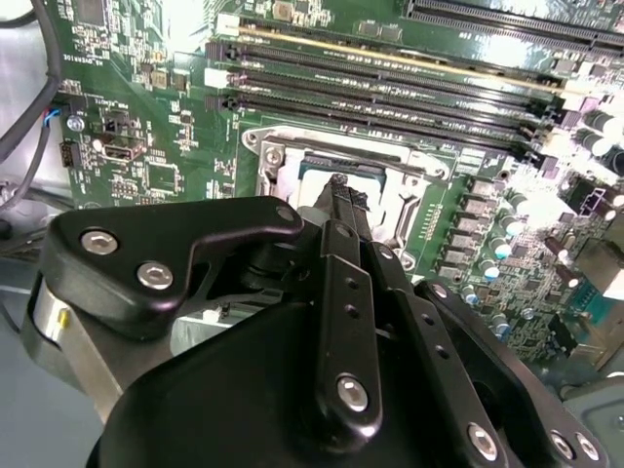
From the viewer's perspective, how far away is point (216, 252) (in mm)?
92

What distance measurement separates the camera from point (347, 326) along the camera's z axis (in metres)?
0.077

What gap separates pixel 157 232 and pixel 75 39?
143 mm

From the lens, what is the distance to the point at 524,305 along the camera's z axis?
0.759 ft

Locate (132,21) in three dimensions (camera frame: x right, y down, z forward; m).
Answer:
(-0.077, -0.091, 0.166)

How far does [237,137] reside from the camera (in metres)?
0.189

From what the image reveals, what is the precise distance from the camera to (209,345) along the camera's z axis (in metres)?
0.069

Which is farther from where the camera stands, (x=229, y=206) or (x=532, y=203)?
(x=532, y=203)

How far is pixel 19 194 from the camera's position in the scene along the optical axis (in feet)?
0.520

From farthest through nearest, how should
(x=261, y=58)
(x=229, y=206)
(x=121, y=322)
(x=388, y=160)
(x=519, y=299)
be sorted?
(x=519, y=299) → (x=388, y=160) → (x=261, y=58) → (x=229, y=206) → (x=121, y=322)

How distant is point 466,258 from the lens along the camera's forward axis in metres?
0.216

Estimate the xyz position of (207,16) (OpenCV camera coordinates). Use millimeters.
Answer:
(-44, -92, 163)

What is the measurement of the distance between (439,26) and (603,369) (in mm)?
201

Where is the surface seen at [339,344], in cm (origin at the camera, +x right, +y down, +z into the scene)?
(0.5, 2.1, 7.1)

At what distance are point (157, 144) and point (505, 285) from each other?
0.207 metres

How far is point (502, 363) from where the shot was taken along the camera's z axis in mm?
95

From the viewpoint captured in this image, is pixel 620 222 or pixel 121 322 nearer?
pixel 121 322

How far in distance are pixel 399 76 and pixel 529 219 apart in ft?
0.342

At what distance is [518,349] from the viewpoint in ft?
0.818

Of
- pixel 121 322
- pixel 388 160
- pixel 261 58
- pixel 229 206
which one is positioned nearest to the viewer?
pixel 121 322

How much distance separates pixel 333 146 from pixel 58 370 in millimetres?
142
